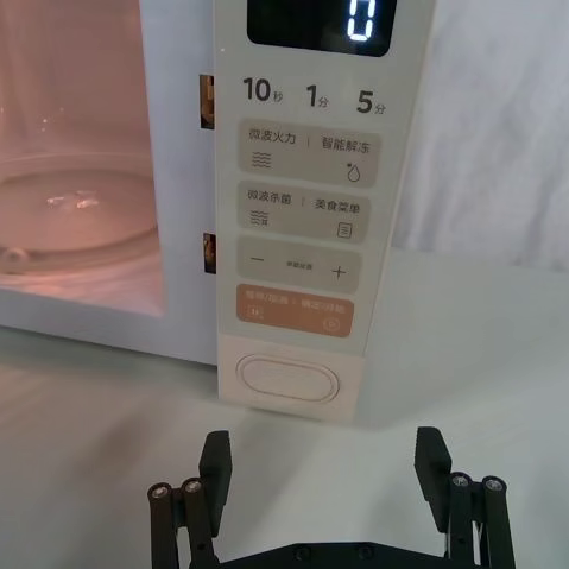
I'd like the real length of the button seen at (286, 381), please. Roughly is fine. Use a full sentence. At its longest, the button seen at (286, 381) measures roughly 58 mm.
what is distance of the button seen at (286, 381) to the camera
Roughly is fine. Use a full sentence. From where the picture was taken, the button seen at (286, 381) is about 263 mm away.
